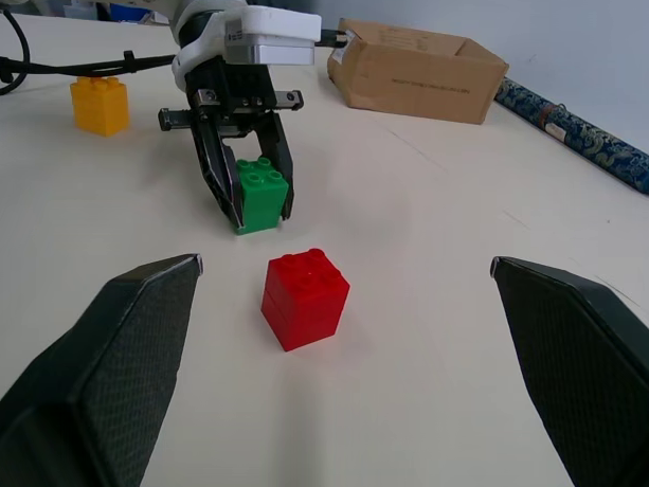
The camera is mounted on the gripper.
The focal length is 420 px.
Q: Which one's nearer, the red cube at <303, 299> or the surface at <392, 140>?
a. the surface at <392, 140>
b. the red cube at <303, 299>
A: b.
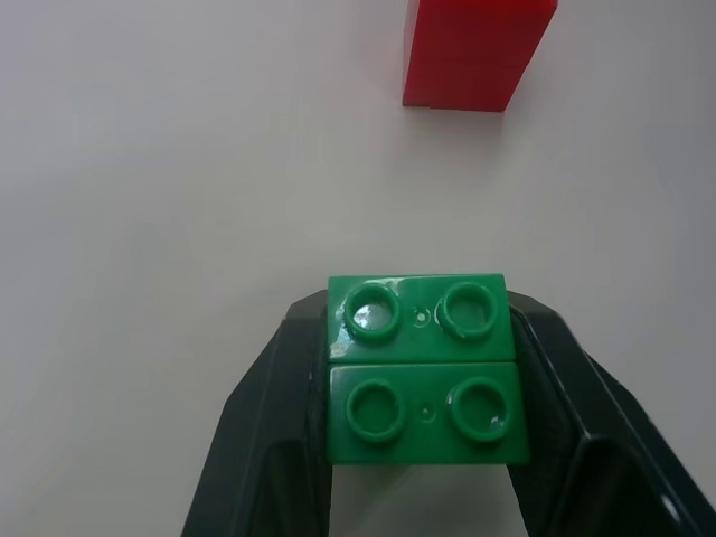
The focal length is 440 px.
Q: Which one's nearer, the green cube at <425, 368> or the red cube at <480, 53>?
a. the red cube
b. the green cube
A: b.
